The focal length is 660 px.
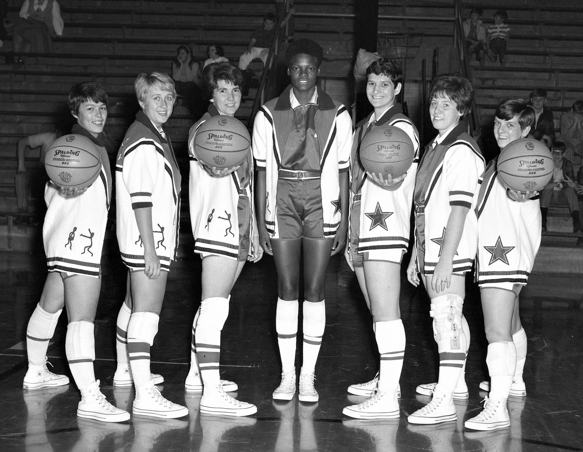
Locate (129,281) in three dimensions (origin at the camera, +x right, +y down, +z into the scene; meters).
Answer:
(-0.77, 0.26, 3.18)

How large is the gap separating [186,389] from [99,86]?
155 cm

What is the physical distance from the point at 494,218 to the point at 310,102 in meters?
1.02

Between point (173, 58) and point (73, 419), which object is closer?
point (73, 419)

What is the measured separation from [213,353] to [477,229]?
1.34 meters

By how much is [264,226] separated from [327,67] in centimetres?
633

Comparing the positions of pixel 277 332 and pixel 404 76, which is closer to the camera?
pixel 277 332

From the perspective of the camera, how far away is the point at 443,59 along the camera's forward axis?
7973 mm

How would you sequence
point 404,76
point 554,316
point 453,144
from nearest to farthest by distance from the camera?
point 453,144
point 554,316
point 404,76

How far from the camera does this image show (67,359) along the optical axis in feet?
10.0

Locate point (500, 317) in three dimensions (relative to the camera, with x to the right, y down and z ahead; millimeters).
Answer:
(933, 408, 2961)

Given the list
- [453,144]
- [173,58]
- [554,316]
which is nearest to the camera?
[453,144]

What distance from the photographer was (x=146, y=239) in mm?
2928

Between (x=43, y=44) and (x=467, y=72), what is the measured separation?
21.8ft

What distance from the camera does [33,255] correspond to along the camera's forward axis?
7324 millimetres

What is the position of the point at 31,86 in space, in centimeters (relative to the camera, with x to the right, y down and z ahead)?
(-397, -213, 1016)

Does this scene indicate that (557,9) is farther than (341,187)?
Yes

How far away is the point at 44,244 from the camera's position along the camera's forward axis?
9.73ft

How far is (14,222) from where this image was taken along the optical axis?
7.92m

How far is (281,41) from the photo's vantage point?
891 centimetres

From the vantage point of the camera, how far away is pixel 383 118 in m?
3.13

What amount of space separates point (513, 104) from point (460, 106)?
240mm

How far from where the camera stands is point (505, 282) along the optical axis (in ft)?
9.68
